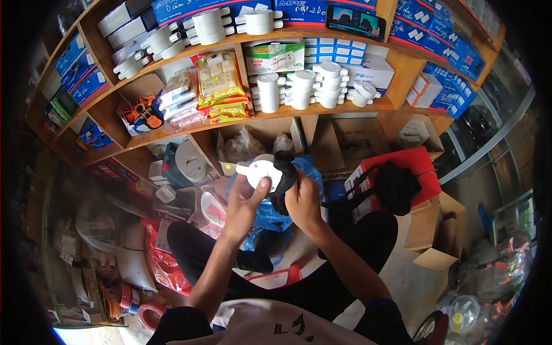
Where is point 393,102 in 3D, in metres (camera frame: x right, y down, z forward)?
(0.516, -0.315, 0.615)

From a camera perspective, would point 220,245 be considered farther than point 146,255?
No

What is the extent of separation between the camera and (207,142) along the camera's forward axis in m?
0.841

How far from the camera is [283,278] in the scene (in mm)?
950

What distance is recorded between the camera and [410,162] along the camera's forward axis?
0.573m

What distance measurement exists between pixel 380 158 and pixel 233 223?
22.66 inches

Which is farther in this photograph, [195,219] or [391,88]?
[195,219]

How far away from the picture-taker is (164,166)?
86.2cm

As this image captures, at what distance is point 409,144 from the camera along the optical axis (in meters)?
0.871

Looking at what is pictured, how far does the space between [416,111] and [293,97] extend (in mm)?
670

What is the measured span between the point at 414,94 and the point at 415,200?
19.47 inches

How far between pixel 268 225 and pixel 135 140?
26.88 inches

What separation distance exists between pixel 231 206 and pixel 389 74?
738 mm

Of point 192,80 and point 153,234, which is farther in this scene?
point 153,234

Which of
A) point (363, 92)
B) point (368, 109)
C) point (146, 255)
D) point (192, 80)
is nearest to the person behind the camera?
point (192, 80)

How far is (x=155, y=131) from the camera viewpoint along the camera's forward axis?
59.5cm

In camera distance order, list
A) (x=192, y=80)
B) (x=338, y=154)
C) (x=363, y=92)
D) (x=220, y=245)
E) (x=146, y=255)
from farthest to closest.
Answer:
1. (x=146, y=255)
2. (x=338, y=154)
3. (x=363, y=92)
4. (x=192, y=80)
5. (x=220, y=245)

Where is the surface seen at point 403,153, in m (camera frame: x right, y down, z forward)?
(0.516, -0.080, 0.587)

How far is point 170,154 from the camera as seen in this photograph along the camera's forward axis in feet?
2.947

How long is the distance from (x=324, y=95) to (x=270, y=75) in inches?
8.11

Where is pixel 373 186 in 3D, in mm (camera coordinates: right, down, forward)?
(348, 48, 569)

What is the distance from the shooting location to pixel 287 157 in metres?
0.295

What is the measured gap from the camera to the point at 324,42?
0.420 meters
